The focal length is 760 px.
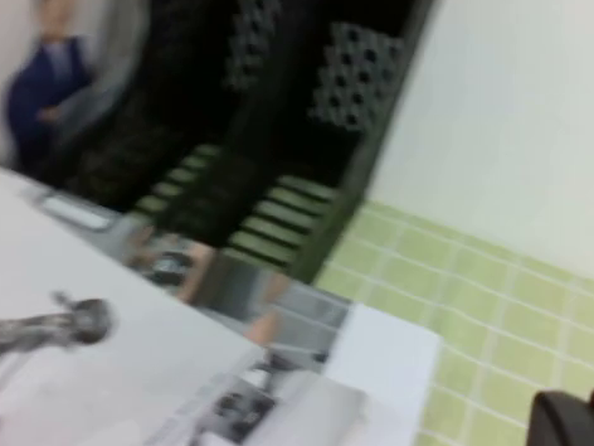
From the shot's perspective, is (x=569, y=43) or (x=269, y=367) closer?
(x=269, y=367)

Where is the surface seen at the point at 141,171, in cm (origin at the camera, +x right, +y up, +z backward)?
(-12.2, 4.0, -59.5)

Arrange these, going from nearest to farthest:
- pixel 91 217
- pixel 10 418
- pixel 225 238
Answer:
pixel 10 418 → pixel 91 217 → pixel 225 238

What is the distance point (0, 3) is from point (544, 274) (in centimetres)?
43.6

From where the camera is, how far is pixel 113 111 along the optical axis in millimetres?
538

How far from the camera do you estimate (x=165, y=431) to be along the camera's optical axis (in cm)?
27.6

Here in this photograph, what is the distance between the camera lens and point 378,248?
1.954 feet

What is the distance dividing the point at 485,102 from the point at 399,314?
0.554 feet

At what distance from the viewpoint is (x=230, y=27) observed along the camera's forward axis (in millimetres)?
604

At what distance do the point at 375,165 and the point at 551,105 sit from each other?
13.9 centimetres

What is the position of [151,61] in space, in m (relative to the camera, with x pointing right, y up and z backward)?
(-0.110, 0.122, -0.574)

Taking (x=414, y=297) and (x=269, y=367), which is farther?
(x=414, y=297)

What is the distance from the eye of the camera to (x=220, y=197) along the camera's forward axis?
0.51 metres

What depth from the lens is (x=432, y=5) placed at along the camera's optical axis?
20.44 inches

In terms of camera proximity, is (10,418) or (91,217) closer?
(10,418)

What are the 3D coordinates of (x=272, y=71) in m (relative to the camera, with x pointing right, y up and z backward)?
(-0.018, 0.110, -0.551)

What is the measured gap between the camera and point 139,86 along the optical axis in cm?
56.7

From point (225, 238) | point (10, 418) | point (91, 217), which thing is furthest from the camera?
point (225, 238)

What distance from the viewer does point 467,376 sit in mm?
509

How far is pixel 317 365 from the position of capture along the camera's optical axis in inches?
13.34

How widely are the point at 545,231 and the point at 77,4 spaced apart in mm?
389

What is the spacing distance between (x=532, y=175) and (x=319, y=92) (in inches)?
6.95

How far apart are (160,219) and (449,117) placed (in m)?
0.26
